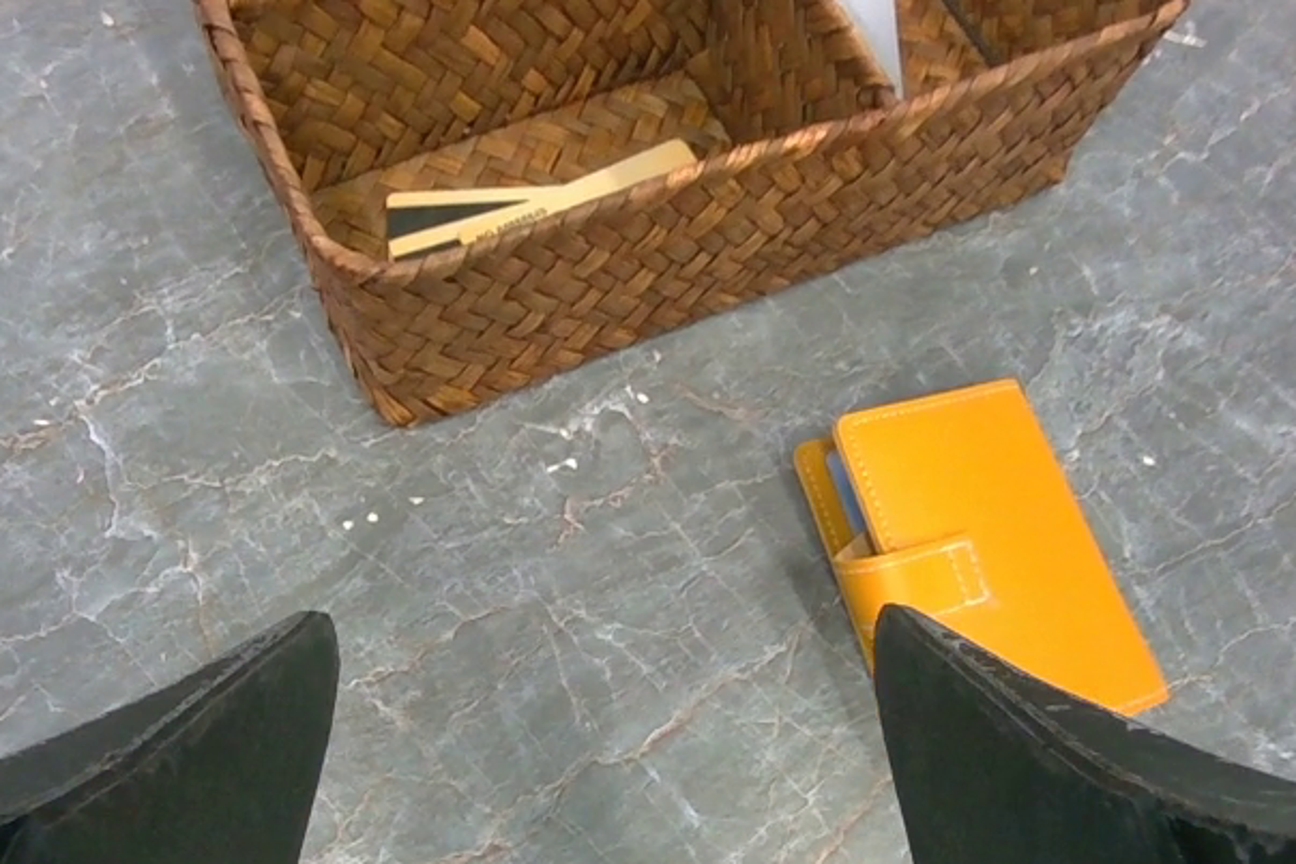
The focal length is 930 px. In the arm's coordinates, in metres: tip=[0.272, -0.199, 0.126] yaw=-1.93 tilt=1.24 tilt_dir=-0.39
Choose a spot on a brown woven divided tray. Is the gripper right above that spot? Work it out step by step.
Brown woven divided tray: at (395, 95)
Where the gripper would land: (577, 731)
Gap right in the picture ≈ -0.058 m
Gap up in the picture ≈ 0.185 m
Picture right, in the arm's axes = (cos(yaw), sin(yaw)) = (cos(-1.93), sin(-1.93)) = (-0.352, -0.936)
Picture up, in the arm's axes = (-sin(yaw), cos(yaw)) = (0.936, -0.352)
Move = gap right × picture right + gap up × picture up = -0.058 × (-0.352, -0.936) + 0.185 × (0.936, -0.352) = (0.194, -0.011) m
Target = tip + move = (0.272, -0.199) + (0.194, -0.011) = (0.466, -0.210) m
Distance to move = √(0.194² + (-0.011)²) = 0.194 m
Lined up (within 0.02 m)? 0.194 ≥ 0.02, so no
